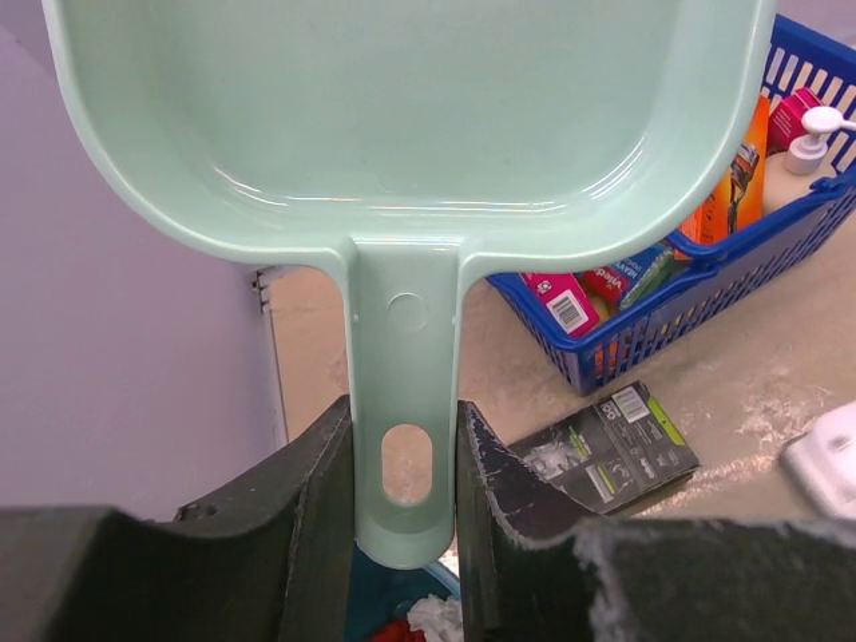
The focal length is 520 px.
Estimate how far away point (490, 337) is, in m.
0.652
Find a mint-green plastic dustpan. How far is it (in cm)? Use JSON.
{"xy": [408, 147], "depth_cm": 13.2}
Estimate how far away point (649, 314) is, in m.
0.446
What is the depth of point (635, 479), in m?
0.480
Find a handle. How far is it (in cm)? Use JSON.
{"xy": [403, 297], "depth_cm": 12.0}
